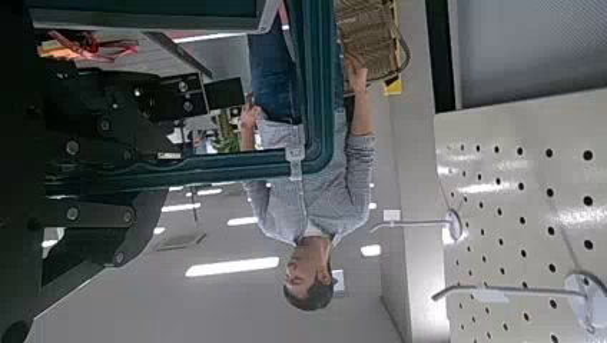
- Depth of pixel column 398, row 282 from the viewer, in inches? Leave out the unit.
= 95.0
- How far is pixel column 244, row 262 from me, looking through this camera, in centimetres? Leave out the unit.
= 440.2
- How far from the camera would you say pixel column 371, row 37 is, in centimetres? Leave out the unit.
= 174.1
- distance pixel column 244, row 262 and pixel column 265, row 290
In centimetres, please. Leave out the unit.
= 82.8
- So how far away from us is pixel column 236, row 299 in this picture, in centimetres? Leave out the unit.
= 360.5
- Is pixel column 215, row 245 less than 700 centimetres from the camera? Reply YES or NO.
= YES
